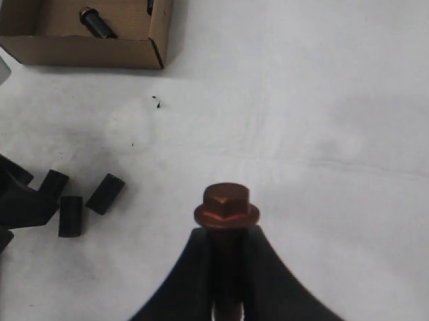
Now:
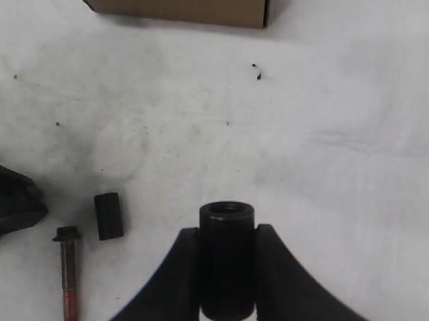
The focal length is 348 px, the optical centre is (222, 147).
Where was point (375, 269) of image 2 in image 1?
hidden
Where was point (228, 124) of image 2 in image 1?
[133, 145]
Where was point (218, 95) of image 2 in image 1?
[124, 122]
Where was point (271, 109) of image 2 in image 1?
[168, 130]
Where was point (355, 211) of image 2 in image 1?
hidden
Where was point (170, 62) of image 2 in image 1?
[84, 99]
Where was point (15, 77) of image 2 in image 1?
out of view
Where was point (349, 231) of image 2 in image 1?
hidden
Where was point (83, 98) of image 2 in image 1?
[7, 133]
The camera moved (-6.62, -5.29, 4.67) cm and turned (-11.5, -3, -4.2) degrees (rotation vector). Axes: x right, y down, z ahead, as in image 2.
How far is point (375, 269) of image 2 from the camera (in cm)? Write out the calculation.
Same point in image 1: hidden, so can't triangulate
Depth by eye ≈ 25.1 cm
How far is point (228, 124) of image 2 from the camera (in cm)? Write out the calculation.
Same point in image 1: (133, 145)
Lens distortion: small
Corrected for the turn = (133, 145) rotated by (11.5, 3, 4.2) degrees = (153, 69)
Disparity in x = 153 - 228 = -75 px
Pixels from centre = 153 - 222 = -69 px
Depth = (focal length * move right - pixels from centre * move ahead) / disparity = (348 * (-6.62) - (-69) * 4.67) / (-75) = (-2303.76 - (-322.23)) / (-75) = -1981.53 / (-75) = 26.4 cm
